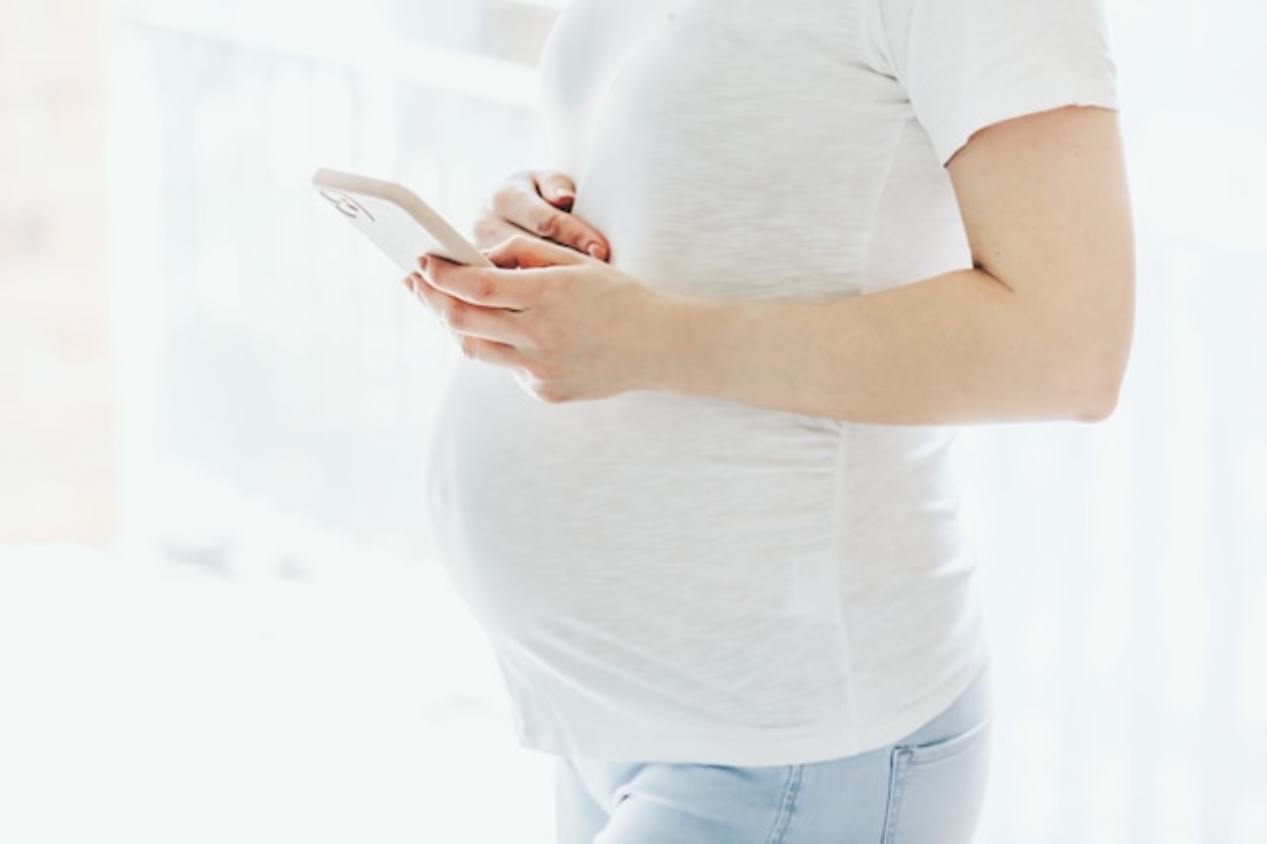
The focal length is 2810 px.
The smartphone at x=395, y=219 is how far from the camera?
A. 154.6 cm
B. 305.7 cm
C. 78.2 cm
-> A.
